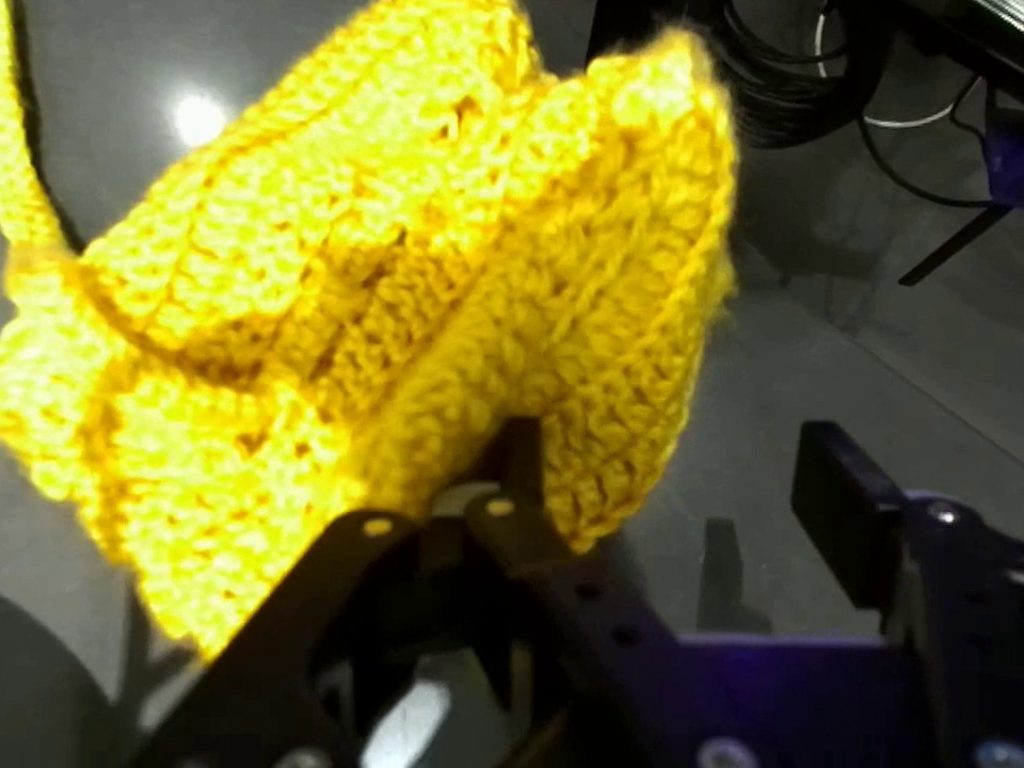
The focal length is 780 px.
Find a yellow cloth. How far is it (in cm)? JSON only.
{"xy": [422, 265], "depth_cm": 17.0}
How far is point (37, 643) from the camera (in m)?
0.19
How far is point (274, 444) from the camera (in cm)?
16.4
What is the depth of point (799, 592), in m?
0.21
